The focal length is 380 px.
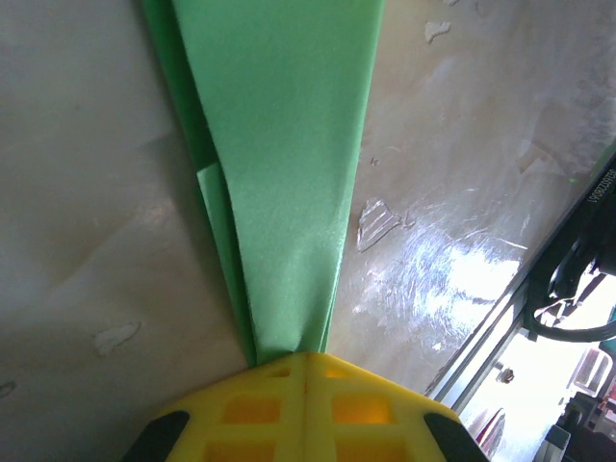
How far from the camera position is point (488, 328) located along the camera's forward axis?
0.198m

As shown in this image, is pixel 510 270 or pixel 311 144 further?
pixel 510 270

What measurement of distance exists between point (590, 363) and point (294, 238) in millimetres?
685

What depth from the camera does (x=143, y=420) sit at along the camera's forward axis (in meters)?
0.068

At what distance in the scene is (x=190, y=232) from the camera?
6.2cm

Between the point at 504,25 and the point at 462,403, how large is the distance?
7.40 inches

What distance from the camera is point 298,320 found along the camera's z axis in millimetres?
83

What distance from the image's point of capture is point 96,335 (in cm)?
5.7

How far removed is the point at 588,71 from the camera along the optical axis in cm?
17.0

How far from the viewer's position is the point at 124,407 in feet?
0.211

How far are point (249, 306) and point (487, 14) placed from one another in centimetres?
9.8

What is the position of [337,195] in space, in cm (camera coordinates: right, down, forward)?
(0.7, -0.8, 7.8)

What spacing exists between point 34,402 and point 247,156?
0.048 metres

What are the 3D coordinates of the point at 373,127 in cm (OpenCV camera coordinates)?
(1.6, -2.4, 8.4)

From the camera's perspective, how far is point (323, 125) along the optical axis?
0.230 feet

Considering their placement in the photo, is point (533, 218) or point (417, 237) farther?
point (533, 218)

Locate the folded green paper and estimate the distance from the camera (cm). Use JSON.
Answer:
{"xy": [279, 144], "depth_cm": 6.5}

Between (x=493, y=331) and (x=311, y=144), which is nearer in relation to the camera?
(x=311, y=144)
